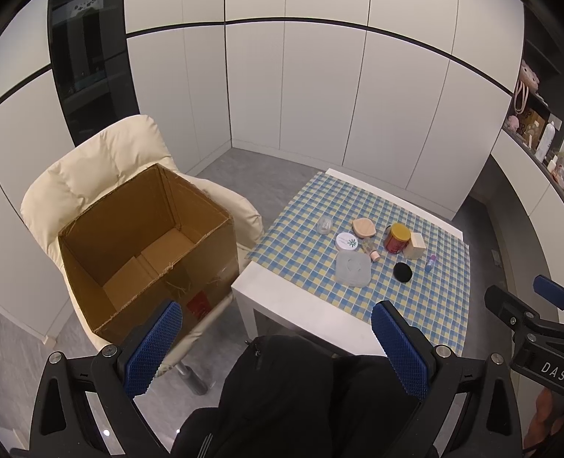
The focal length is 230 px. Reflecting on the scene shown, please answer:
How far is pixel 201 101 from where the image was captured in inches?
48.11

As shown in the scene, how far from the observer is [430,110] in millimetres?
944

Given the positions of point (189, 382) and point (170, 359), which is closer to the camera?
point (170, 359)

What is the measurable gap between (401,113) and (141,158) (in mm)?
1283

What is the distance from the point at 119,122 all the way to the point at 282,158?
1255 mm

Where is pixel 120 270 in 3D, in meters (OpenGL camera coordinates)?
(-0.428, -0.107, -0.484)

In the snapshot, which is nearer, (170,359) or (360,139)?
(170,359)

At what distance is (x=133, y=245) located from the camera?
1.645 feet

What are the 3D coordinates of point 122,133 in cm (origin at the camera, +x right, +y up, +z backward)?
(-47.1, 29.2, -51.2)

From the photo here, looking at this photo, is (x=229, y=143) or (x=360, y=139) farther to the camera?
(x=229, y=143)

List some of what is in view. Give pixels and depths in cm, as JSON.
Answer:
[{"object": "cream chair", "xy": [103, 161], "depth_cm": 49.2}, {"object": "open cardboard box", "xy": [148, 246], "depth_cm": 54.9}]

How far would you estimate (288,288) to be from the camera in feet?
1.533

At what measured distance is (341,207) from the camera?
2.110 feet

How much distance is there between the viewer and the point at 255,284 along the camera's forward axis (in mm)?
470

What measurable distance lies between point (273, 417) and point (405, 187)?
150.4 cm

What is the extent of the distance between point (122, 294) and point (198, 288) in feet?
0.868

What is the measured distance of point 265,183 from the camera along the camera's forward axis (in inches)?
56.69

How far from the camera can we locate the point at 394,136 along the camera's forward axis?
1.163 metres
